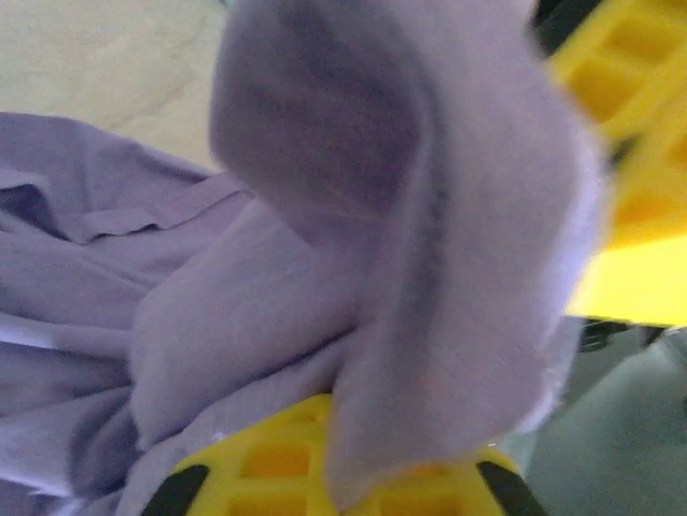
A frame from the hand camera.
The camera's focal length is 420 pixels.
estimated depth of pixel <473, 481> - 59 mm
depth of pixel <195, 132> - 411 mm
viewer distance to pixel <54, 172> - 314 mm
true distance pixel <98, 315> to pixel <54, 172> - 134 mm
